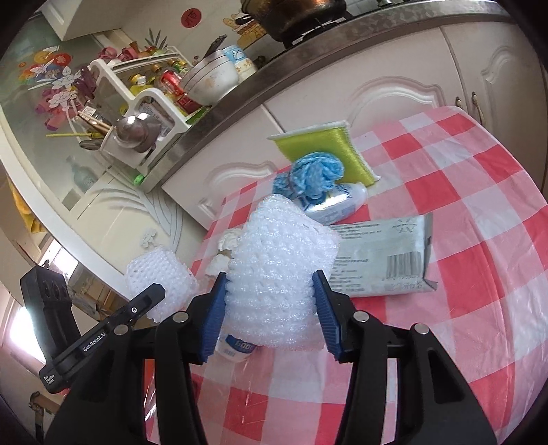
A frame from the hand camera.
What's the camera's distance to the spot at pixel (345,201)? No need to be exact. 22 cm
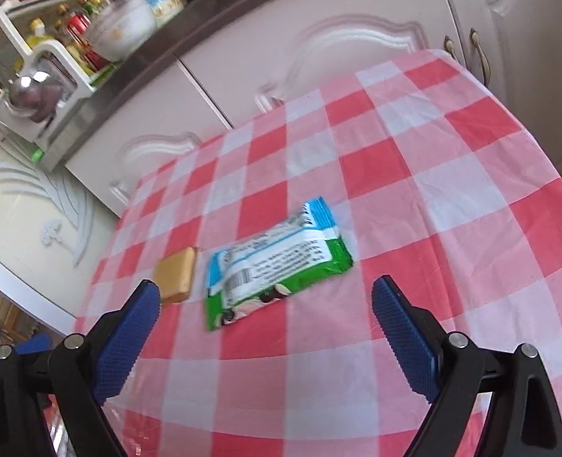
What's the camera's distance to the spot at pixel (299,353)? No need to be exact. 17 cm
